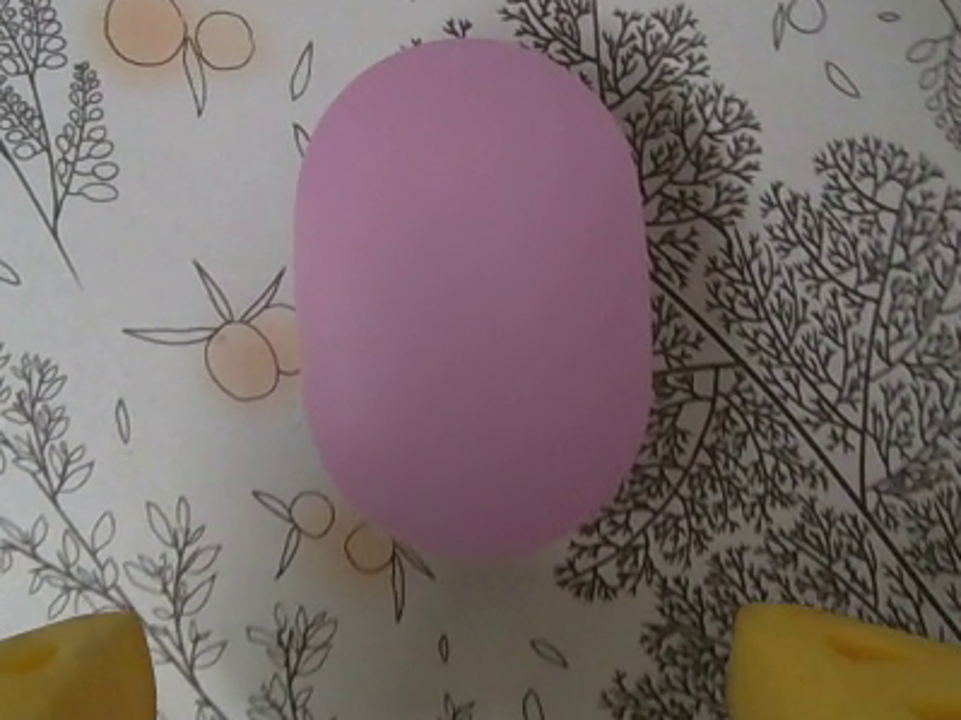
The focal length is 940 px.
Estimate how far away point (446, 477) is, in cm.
10.7
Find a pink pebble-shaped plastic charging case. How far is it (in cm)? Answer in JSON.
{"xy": [468, 201], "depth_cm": 10.6}
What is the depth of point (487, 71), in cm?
10.7
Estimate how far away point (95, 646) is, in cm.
8.2
